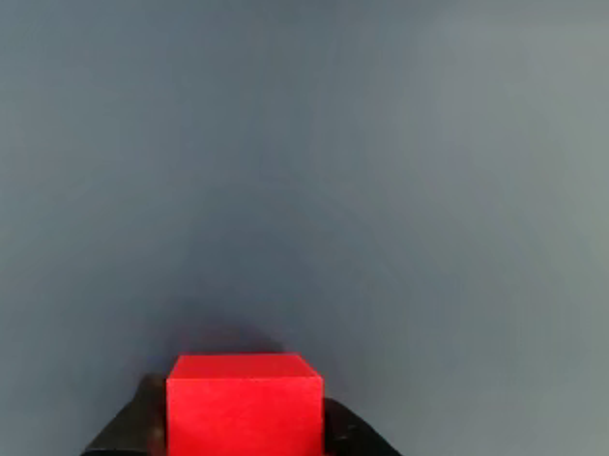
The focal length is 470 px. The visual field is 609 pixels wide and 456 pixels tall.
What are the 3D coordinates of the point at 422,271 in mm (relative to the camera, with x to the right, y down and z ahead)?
(41, 17, 181)

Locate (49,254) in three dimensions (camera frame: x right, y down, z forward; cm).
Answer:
(-8.6, 0.9, 14.9)

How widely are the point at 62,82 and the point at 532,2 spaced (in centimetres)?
17.6

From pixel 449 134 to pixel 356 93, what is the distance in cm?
3.8

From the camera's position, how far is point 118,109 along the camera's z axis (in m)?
0.161

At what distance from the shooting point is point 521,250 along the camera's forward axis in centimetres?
19.1

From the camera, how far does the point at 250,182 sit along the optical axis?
0.555 ft

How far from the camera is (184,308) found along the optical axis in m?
0.159

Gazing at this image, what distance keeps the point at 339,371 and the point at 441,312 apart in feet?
0.143

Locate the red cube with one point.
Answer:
(244, 445)

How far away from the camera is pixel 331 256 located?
6.83 inches

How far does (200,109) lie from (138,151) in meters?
0.027

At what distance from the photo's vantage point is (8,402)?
0.141 meters

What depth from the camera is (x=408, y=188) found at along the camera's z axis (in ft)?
0.600

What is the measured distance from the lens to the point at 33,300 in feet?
0.481
